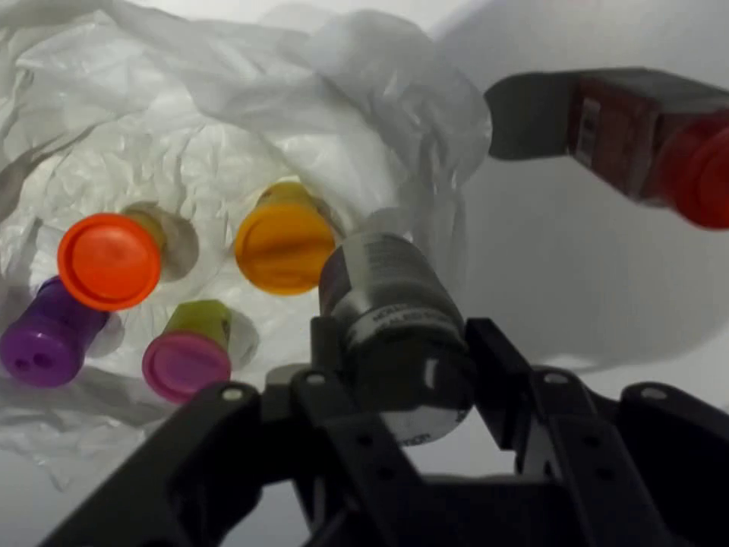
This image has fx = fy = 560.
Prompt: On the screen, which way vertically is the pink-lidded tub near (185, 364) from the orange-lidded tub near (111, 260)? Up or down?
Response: down

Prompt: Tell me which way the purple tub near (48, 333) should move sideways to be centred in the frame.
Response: right

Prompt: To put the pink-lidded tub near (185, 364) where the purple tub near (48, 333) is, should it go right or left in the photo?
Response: left

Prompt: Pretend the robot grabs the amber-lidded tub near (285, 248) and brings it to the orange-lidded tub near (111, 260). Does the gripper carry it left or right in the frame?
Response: left

